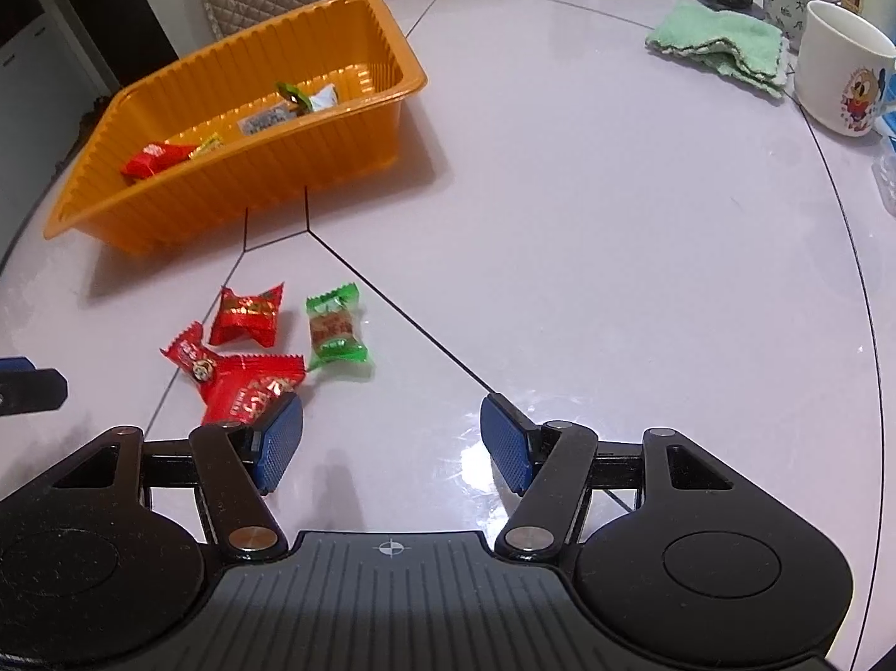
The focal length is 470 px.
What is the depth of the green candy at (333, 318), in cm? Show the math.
Physical size ≈ 3.7 cm
Opposite edges: (330, 290), (339, 362)
Apparent size = √((339 − 330)² + (362 − 290)²) = 73 px
Depth = focal length × physical size ÷ apparent size = 470 × 3.7 ÷ 73 = 23.8 cm
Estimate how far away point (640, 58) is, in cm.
32.2
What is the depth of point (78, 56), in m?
2.28
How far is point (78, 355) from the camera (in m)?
0.28
